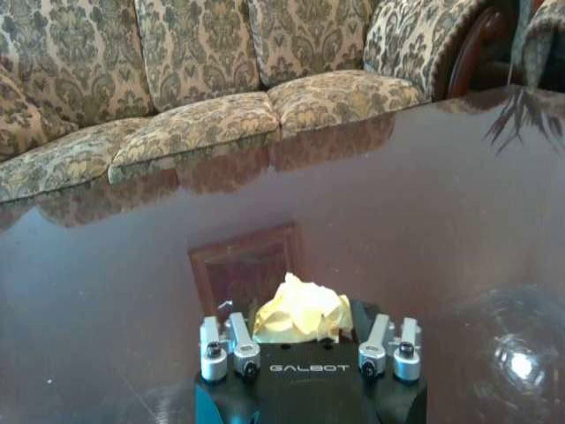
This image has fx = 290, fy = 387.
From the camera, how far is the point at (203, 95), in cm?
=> 134.8
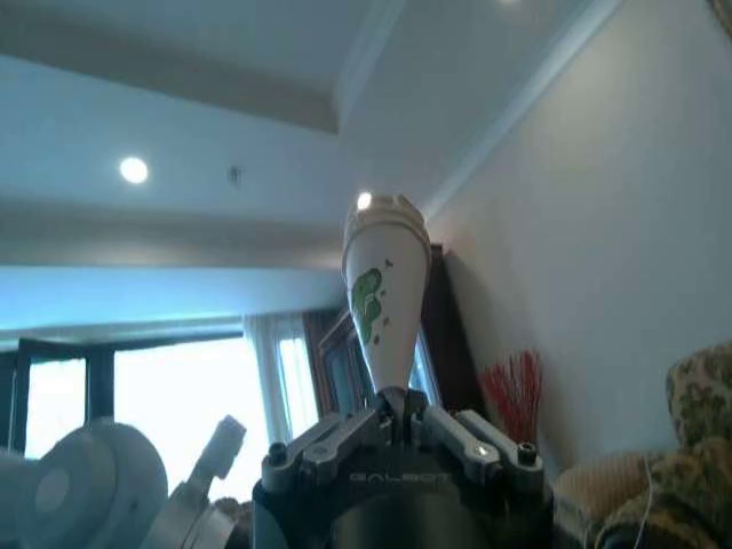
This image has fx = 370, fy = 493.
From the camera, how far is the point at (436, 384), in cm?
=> 244.3
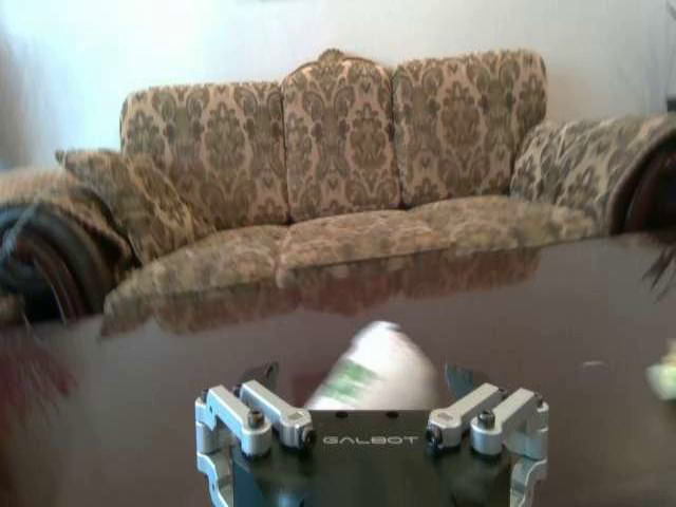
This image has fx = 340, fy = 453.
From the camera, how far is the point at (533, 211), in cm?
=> 117.0
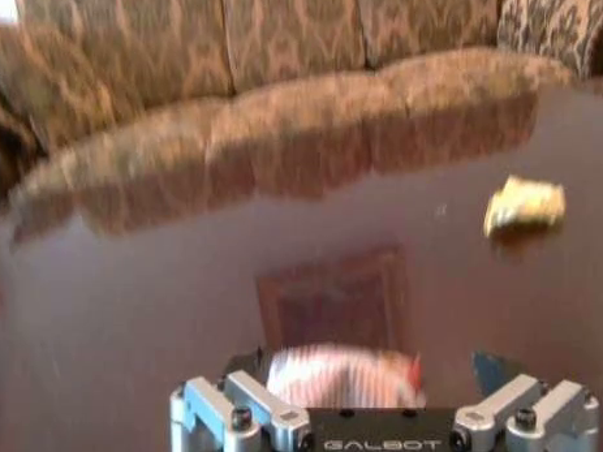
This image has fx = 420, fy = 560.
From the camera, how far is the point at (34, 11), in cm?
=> 161.4
